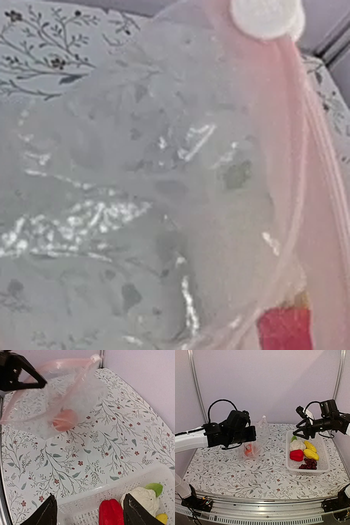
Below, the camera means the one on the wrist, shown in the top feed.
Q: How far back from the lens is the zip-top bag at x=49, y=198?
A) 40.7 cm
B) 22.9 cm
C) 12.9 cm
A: A
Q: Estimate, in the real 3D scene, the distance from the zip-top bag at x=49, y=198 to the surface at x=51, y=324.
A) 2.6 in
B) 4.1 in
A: B
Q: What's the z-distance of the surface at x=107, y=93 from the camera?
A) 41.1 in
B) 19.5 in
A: B
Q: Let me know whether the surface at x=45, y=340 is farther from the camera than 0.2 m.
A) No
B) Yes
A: B
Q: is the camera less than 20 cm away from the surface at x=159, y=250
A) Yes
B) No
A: B
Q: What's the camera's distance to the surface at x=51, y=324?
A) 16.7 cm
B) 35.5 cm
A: B
